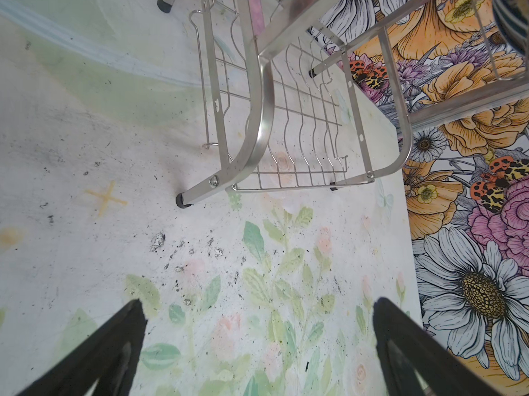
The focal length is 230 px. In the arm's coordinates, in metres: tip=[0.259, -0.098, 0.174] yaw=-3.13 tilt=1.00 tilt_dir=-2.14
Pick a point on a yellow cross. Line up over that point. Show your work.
Yellow cross: at (105, 196)
Where the gripper would land: (140, 287)
Error right in the image ≈ -0.039 m
Error up in the image ≈ 0.072 m
Image right, in the arm's axes = (cos(yaw), sin(yaw)) = (cos(-3.13), sin(-3.13)) = (-1.000, -0.012)
Image up, in the arm's axes = (-sin(yaw), cos(yaw)) = (0.012, -1.000)
Move = error right × image right + error up × image up = -0.039 × (-1.000, -0.012) + 0.072 × (0.012, -1.000) = (0.040, -0.072) m
New position = tip + move = (0.259, -0.098) + (0.040, -0.072) = (0.299, -0.170) m
Distance to move = √(0.040² + (-0.072)²) = 0.082 m
Already lined up (within 0.02 m)? 0.082 ≥ 0.02, so no
